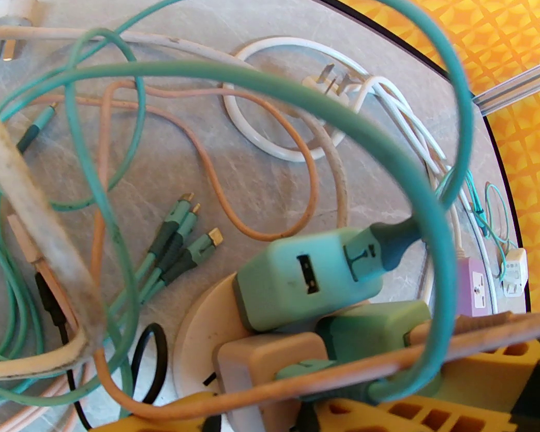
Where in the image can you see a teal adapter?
[302,280]

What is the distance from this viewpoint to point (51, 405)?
10.1 centimetres

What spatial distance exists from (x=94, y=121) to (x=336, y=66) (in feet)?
0.72

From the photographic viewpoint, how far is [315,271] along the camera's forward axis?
0.341ft

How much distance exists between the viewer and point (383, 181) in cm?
27.5

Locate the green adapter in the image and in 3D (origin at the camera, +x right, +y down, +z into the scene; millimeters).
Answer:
(369, 327), at (34, 38, 111)

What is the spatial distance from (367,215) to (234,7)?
193 mm

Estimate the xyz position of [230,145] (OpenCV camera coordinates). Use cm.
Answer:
(-2.2, -4.1, 19.8)

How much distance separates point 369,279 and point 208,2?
9.14 inches

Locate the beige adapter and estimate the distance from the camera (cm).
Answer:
(266,369), 9.1 cm

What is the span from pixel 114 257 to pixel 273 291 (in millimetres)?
83

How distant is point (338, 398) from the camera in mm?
79

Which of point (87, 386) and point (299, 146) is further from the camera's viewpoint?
point (299, 146)

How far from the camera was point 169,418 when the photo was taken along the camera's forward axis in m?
0.07

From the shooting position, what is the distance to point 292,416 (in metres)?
0.09

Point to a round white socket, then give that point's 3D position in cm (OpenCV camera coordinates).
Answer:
(196, 334), at (-2.6, 4.3, 11.8)

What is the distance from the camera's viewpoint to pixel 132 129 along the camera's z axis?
0.17 m

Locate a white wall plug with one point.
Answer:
(333, 86)

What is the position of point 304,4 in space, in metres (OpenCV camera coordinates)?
(0.037, -0.211, 0.296)

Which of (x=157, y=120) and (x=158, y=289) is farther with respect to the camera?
(x=157, y=120)

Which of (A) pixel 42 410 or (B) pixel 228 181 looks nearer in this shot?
(A) pixel 42 410

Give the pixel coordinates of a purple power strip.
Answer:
(474, 285)

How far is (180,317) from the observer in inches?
6.11
